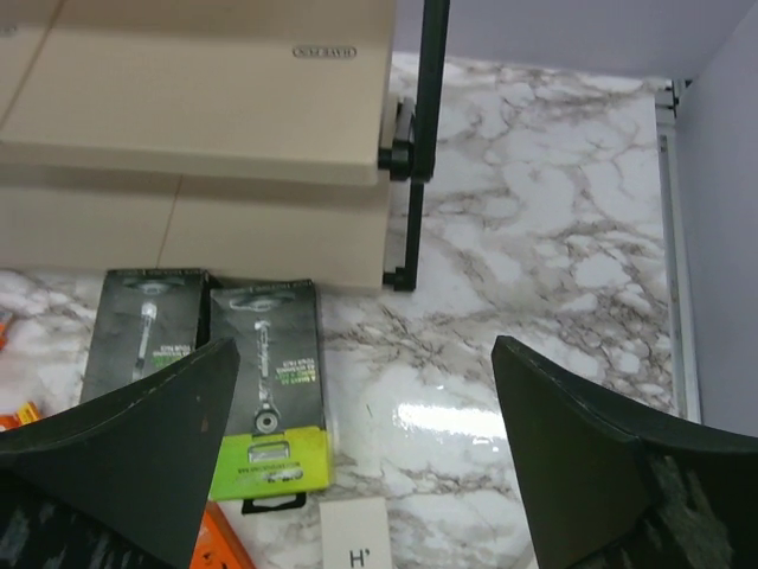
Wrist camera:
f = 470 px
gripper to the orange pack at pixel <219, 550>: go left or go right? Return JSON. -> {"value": "left"}
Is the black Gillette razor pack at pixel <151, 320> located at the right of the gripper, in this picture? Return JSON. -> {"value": false}
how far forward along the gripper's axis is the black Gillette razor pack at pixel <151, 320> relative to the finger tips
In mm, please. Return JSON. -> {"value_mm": 169}
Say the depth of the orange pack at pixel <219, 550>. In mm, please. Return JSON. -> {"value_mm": 384}
